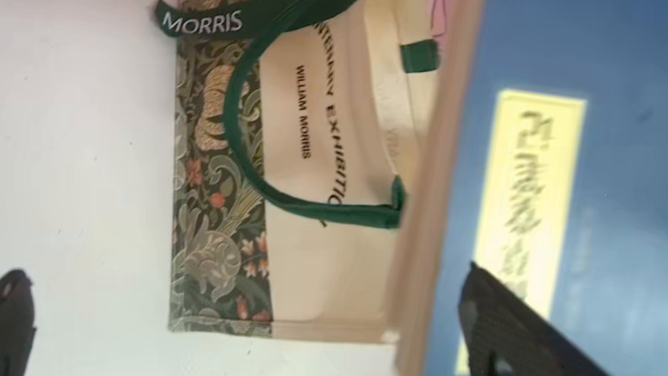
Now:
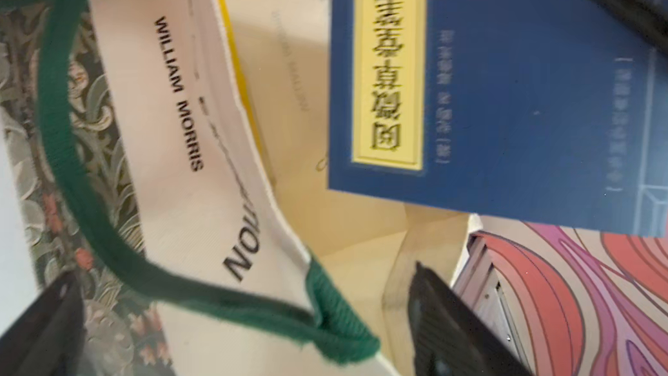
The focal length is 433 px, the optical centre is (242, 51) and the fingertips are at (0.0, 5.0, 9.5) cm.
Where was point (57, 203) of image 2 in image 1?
[203, 164]
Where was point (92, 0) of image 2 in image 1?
[270, 45]
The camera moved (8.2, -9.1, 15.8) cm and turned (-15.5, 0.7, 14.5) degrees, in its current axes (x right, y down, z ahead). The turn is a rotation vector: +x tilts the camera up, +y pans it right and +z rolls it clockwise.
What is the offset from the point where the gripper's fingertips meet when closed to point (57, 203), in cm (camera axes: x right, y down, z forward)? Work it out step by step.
Match in image 1: (203, 164)
Lens distortion: small
Corrected for the turn = (203, 164) rotated by (15.5, -0.7, -14.5) degrees = (213, 52)
Parallax in x = 213 − 57 = 156 px
Pixels from centre = 213 − 242 = -29 px
Depth = (focal length × move right − pixels from centre × move ahead) / parallax = (433 × 8.2 − (-29) × 15.8) / 156 = (3550.6 − (-458.2)) / 156 = 4008.8 / 156 = 25.7 cm
Right of the camera ≈ -11.0 cm
Down from the camera ≈ 8.5 cm
From the fingertips = (right, down, depth) − fingertips = (-11.0, 8.5, 25.7) − (0.0, 5.0, 9.5) = (-11.0, 3.5, 16.2) cm
If I closed now, would that point be between the fingertips? no
